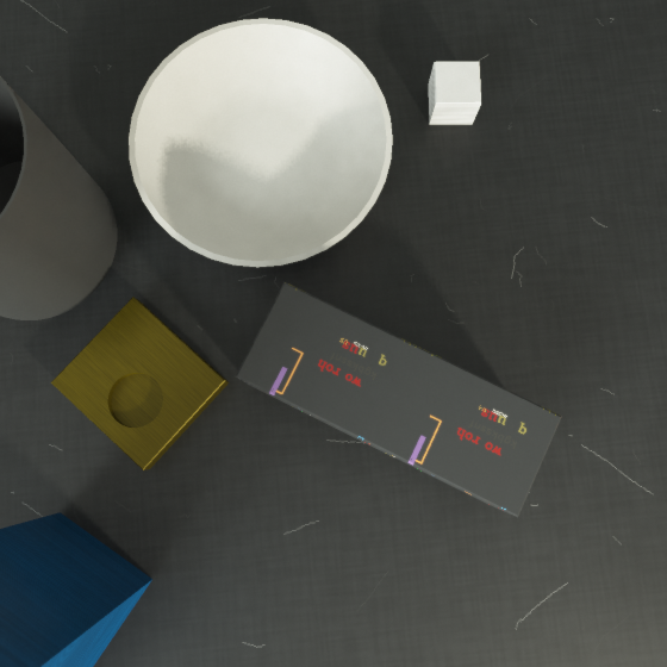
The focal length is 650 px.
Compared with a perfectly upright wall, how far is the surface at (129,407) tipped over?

about 90°

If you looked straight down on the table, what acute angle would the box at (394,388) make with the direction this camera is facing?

about 63°

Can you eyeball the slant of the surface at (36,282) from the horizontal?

about 89°

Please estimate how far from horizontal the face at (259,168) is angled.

about 0°

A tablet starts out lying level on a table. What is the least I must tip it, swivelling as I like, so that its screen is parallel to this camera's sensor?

about 9°

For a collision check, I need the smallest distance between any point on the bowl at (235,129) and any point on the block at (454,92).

about 2.5 centimetres

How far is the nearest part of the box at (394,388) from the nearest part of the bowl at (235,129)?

about 1.5 centimetres

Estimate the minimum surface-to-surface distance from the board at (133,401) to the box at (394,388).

about 1.1 centimetres

